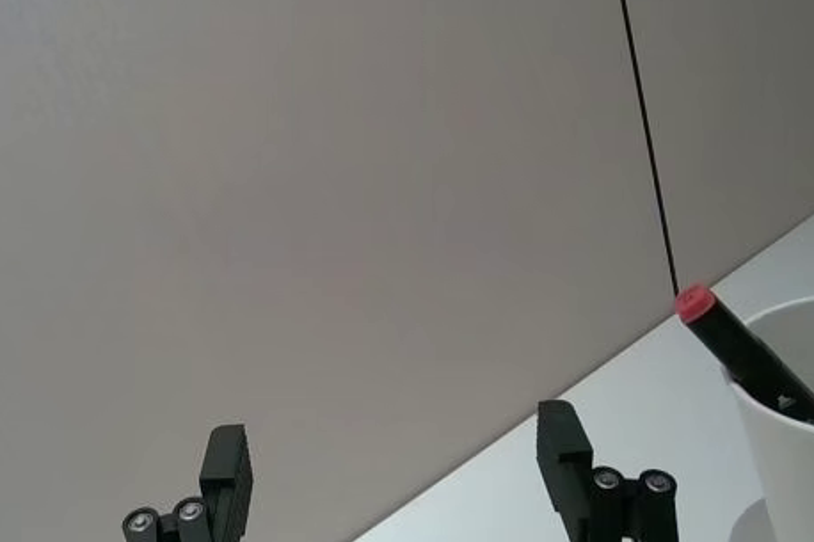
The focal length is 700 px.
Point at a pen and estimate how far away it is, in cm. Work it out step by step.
Position in the image: (750, 365)
Edge pixels: (740, 383), (772, 351)
Size in pixels = √((772 − 740)² + (383 − 351)²) = 45 px
Actual size ≈ 1.6 cm
Depth = focal length × actual size ÷ size in pixels = 700 × 1.6 ÷ 45 = 24.9 cm
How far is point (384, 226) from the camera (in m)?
0.374
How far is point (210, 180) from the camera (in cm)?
32.4
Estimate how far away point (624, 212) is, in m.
0.463
